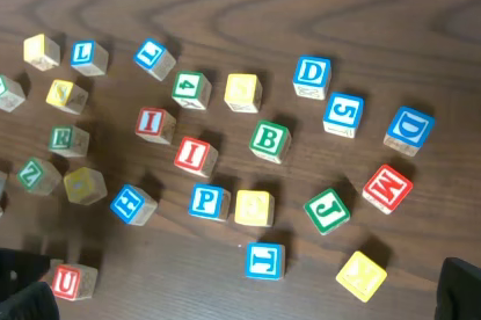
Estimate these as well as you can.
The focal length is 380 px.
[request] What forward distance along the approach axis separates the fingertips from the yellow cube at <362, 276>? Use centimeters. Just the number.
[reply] 16.9
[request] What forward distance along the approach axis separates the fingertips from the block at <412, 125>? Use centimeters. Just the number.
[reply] 23.6
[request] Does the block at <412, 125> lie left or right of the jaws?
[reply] right
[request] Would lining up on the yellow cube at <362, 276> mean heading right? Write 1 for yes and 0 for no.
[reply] 1
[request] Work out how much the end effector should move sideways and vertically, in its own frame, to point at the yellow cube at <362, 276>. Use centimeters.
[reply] right 10.4, down 13.9
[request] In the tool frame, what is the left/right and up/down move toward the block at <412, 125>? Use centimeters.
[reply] right 15.1, down 3.3
